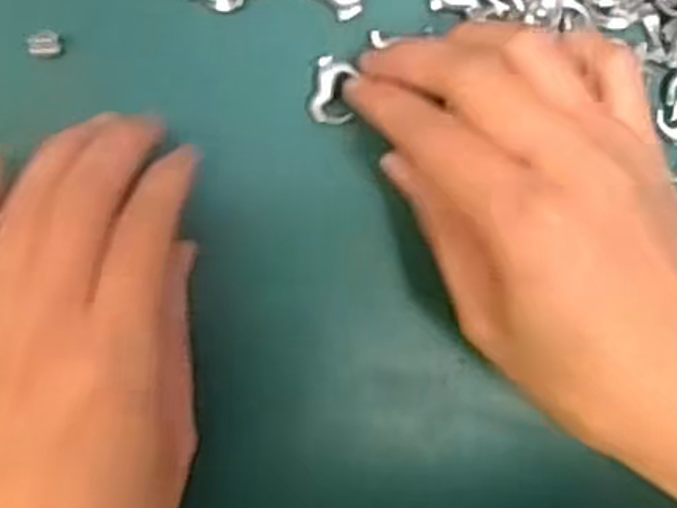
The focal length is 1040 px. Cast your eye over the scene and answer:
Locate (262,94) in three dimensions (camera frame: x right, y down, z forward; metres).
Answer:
(-0.024, -0.050, 0.326)

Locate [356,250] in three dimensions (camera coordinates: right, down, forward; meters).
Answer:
(0.005, -0.002, 0.333)

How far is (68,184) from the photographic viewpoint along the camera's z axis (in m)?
0.273

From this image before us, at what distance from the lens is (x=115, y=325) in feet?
0.836

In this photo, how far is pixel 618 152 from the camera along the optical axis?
273 millimetres

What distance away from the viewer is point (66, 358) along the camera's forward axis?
25.1cm

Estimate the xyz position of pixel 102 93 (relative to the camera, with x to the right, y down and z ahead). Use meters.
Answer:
(-0.074, -0.050, 0.319)

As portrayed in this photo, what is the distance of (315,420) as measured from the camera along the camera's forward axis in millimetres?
332

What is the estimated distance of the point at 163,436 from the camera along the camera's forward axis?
27.0cm

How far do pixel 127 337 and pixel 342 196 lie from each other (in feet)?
0.328

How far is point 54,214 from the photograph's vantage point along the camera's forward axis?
269mm

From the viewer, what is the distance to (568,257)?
0.262 metres

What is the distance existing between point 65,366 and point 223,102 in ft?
0.357

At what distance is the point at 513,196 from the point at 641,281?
0.038 meters

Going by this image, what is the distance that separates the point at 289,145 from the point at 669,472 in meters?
0.142

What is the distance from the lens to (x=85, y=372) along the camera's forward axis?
0.823 feet
